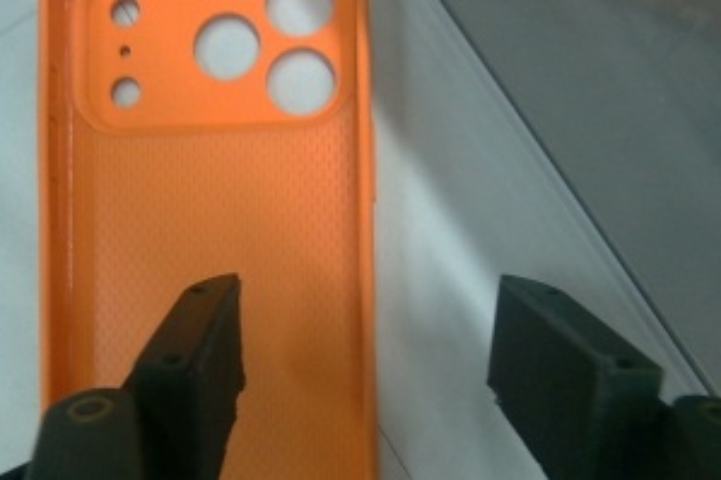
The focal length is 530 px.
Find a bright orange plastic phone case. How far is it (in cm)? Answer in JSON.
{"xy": [201, 186], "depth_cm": 12.5}
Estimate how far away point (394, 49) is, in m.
0.13
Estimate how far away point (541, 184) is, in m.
0.12
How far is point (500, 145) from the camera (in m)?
0.12
